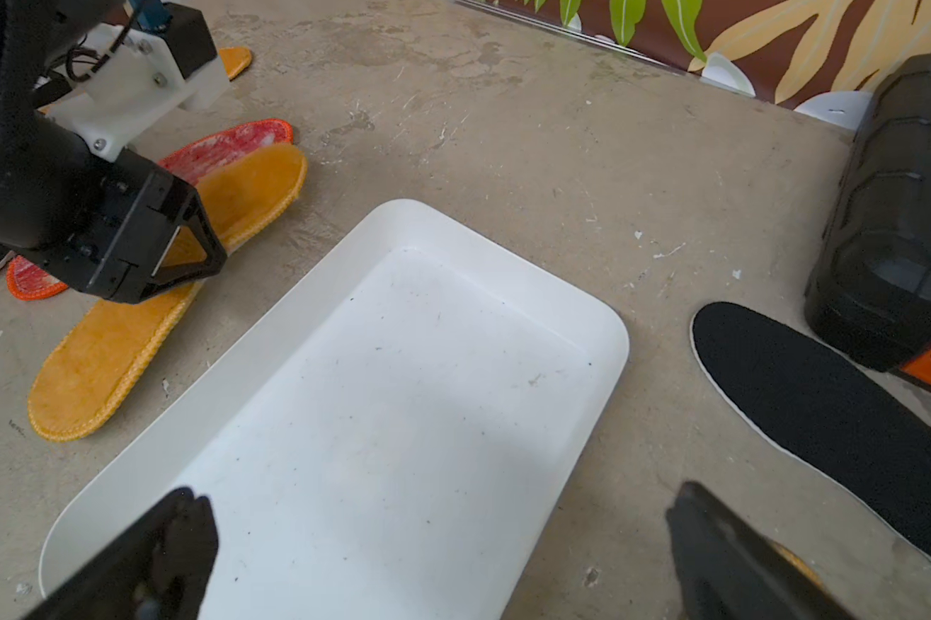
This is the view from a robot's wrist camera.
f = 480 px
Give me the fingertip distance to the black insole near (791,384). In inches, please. ~12 inches
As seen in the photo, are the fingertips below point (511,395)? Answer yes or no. yes
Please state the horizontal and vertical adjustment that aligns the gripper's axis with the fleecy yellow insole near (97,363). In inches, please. 8 inches left / 4 inches down
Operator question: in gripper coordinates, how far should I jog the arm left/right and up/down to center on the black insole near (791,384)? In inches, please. 9 inches right / 5 inches down
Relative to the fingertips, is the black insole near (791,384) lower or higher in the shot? higher
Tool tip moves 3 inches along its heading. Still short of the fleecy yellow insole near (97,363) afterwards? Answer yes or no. yes
